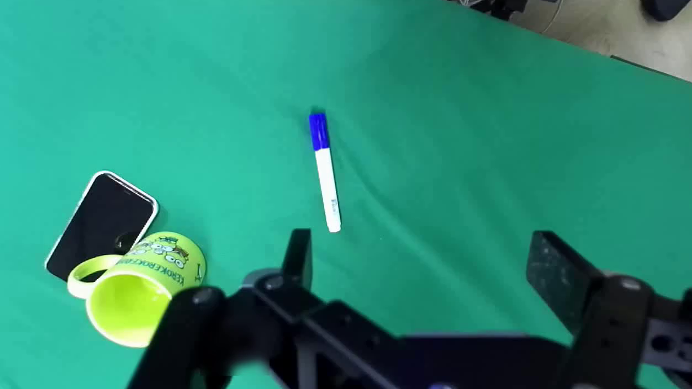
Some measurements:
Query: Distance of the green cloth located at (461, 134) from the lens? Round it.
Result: 44 cm.
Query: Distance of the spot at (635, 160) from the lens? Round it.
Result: 45 cm.
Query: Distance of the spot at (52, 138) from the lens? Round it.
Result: 43 cm.
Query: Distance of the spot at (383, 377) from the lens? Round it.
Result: 7 cm.
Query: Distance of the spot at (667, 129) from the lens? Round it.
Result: 44 cm.
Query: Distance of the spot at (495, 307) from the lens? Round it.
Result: 50 cm.
